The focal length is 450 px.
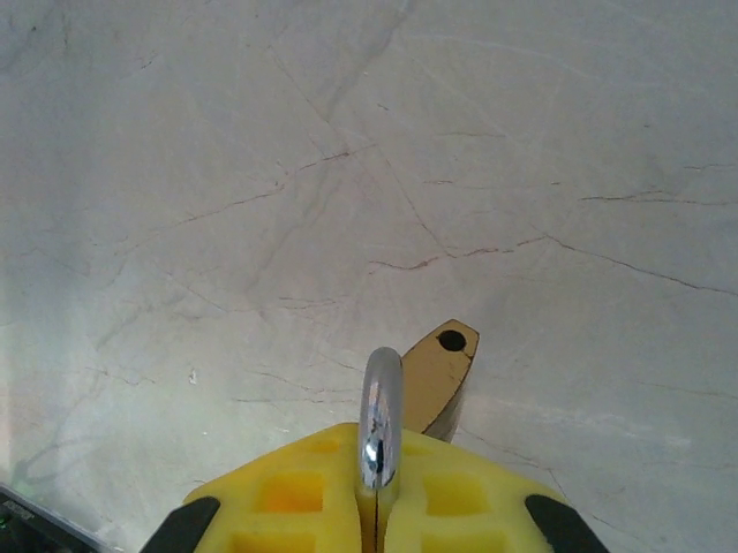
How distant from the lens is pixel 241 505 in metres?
0.063

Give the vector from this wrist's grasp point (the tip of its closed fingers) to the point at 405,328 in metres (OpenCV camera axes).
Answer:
(0.015, -0.014, 0.092)

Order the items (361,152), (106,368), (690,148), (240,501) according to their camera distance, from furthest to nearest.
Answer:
(106,368)
(361,152)
(690,148)
(240,501)

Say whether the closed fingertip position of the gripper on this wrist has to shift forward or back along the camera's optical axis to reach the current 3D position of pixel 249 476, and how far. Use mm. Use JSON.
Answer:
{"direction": "back", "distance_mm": 23}

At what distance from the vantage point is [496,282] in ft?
0.533

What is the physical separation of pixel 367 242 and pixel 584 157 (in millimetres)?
84

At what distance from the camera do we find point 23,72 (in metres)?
0.281

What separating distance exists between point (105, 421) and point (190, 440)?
0.091 m

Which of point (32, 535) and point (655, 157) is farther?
point (32, 535)

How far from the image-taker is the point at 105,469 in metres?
0.332

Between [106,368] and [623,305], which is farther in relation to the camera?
[106,368]

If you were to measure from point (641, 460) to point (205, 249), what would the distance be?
20.7 centimetres

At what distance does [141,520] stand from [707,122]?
38.8cm

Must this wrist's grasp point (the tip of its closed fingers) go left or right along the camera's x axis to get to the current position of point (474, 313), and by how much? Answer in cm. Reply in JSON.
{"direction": "right", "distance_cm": 4.0}

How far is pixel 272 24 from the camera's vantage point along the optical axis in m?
0.186

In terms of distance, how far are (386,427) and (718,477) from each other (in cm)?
13.6

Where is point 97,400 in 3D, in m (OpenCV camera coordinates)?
(-0.188, 0.087, 0.318)

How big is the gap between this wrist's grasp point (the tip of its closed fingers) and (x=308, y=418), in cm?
13.5

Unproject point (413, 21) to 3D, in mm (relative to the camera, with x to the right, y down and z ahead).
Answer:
(17, -90, 158)

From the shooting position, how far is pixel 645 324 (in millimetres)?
142

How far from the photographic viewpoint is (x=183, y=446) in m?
0.277

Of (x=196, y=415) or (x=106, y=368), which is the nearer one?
(x=196, y=415)

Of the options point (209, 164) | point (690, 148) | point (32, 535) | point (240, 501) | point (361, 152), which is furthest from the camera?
point (32, 535)

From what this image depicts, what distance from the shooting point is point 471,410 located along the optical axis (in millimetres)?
177

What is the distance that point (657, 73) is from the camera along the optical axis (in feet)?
0.419

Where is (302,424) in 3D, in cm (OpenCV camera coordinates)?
(-3.0, 7.2, 22.4)

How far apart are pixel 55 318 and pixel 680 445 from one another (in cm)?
37.1
